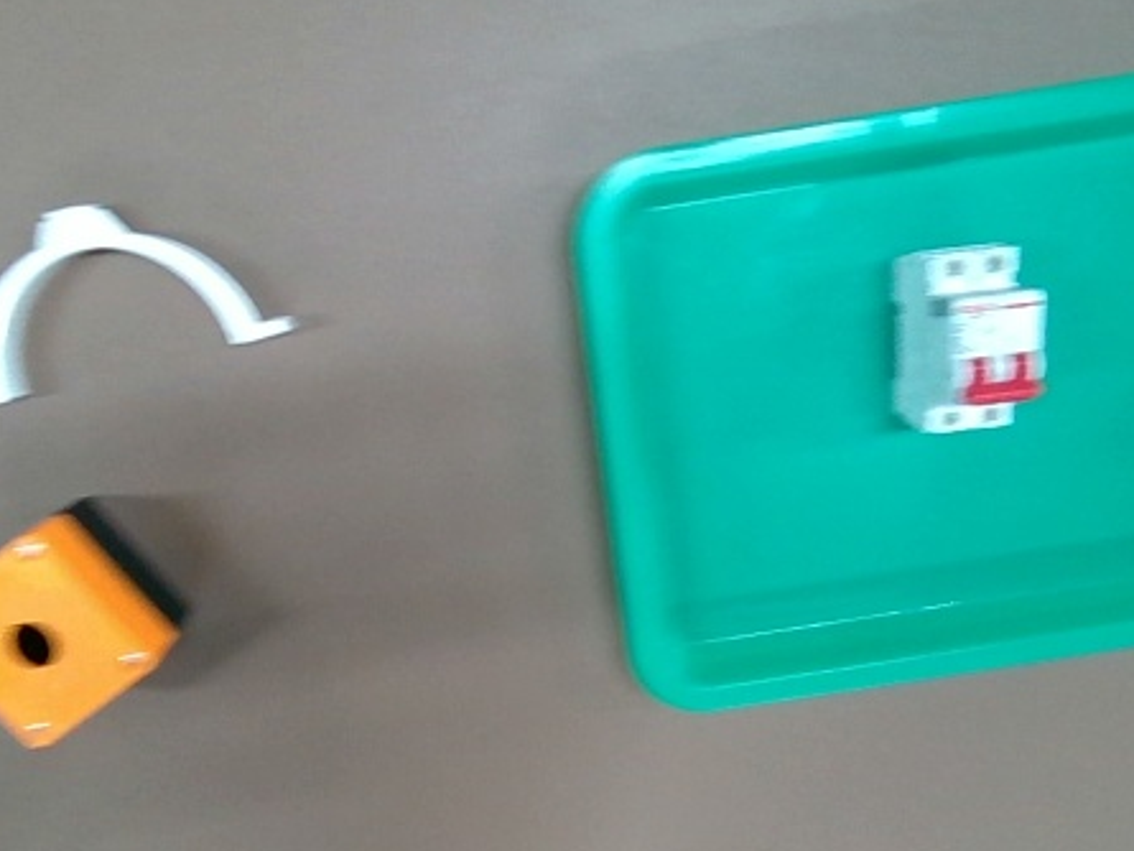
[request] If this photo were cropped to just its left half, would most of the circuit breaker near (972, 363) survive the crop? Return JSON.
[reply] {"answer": "no"}
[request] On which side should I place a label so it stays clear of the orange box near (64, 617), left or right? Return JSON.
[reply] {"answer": "right"}
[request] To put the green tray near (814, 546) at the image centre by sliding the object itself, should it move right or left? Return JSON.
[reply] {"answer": "left"}
